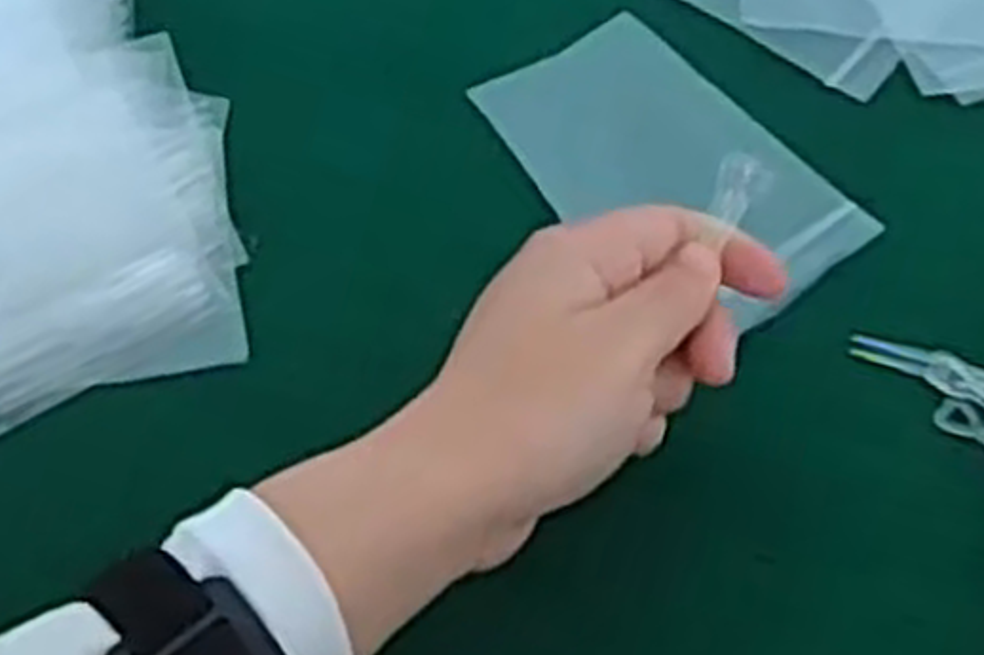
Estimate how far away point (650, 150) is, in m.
0.491
